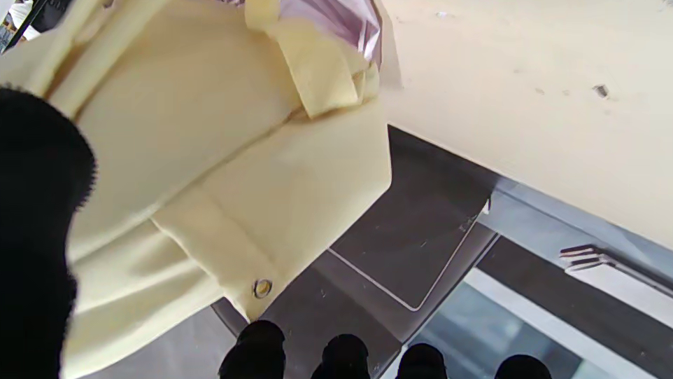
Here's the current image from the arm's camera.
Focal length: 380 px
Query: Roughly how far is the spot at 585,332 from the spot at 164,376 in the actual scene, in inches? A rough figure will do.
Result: about 27 inches
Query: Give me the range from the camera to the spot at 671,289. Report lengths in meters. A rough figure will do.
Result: about 0.47 meters
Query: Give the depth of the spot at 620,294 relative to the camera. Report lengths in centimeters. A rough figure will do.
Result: about 49 centimeters
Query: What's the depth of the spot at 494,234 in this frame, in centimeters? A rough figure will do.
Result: about 56 centimeters
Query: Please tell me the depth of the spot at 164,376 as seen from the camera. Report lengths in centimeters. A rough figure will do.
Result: about 68 centimeters
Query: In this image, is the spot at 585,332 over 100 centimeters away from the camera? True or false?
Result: false
